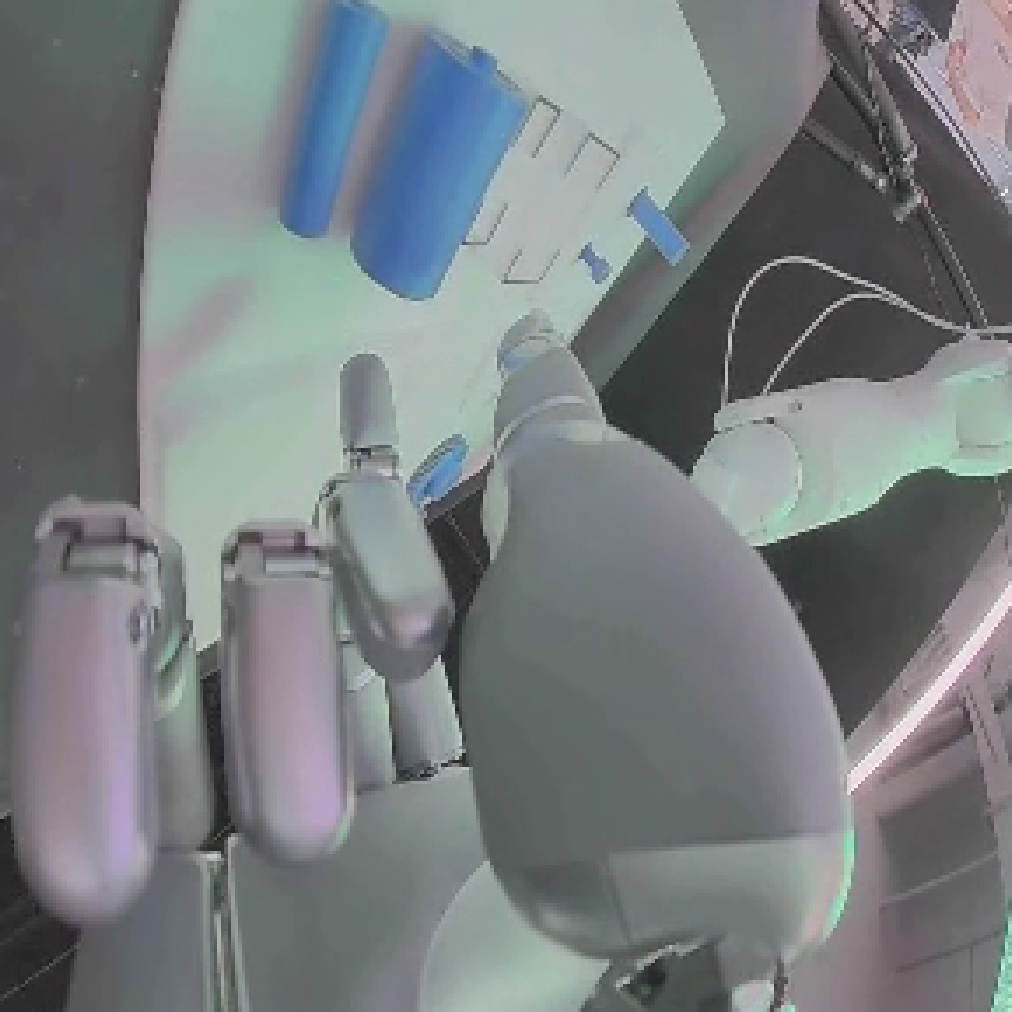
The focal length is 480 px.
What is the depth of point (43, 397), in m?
0.100
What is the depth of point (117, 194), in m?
0.084
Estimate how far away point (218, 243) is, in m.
0.111
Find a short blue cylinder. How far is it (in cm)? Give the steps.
Position in the image: (460, 113)
Edges: (391, 288), (484, 54)
Size in pixels = √((484 − 391)² + (288 − 54)²) = 252 px
Actual size ≈ 6.0 cm
Depth = focal length × actual size ÷ size in pixels = 480 × 6.0 ÷ 252 = 11.4 cm
